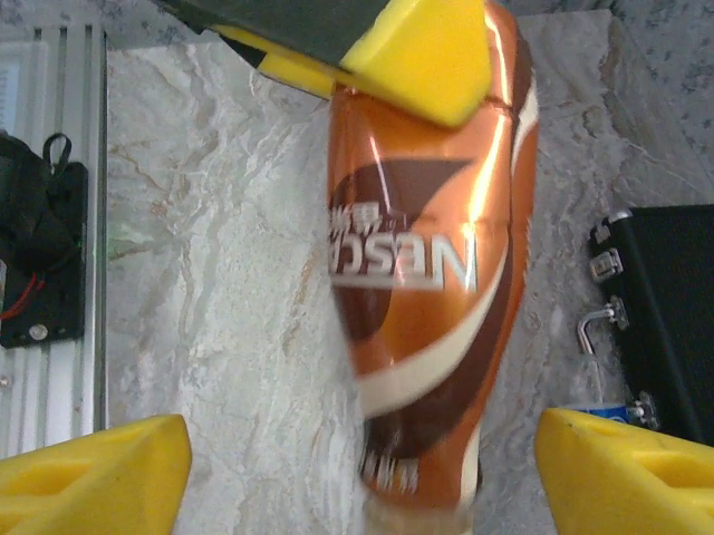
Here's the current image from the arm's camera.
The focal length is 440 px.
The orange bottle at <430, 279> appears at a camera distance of 4.1 inches.
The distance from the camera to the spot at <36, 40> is 21.2 inches.
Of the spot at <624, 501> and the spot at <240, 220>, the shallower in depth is the spot at <624, 501>.
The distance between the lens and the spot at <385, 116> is 4.3 inches.
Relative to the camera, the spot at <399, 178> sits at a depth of 4.2 inches.
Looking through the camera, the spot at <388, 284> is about 4.2 inches away.
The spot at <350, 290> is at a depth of 4.5 inches.
